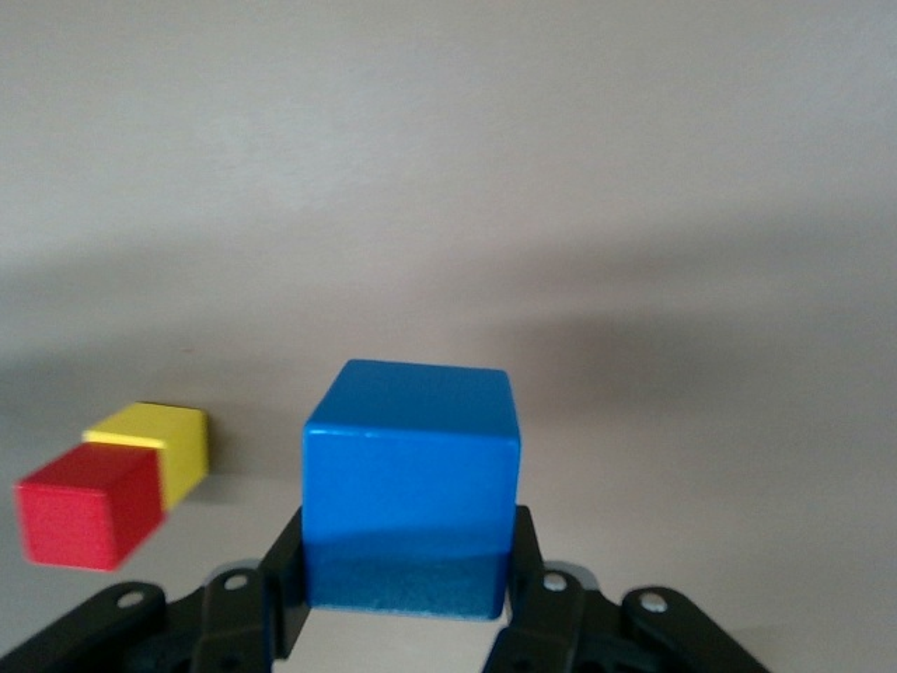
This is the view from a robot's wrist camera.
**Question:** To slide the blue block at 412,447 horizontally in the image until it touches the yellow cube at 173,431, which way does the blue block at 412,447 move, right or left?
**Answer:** left

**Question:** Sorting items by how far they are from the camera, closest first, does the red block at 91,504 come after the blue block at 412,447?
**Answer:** yes

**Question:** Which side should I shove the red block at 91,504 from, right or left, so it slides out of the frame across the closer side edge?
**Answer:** right

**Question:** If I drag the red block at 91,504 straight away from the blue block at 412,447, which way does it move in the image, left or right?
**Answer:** left

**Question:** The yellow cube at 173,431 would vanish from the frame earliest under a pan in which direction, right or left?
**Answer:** right

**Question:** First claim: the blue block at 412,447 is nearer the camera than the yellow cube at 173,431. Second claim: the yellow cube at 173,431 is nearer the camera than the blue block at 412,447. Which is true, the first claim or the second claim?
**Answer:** the first claim

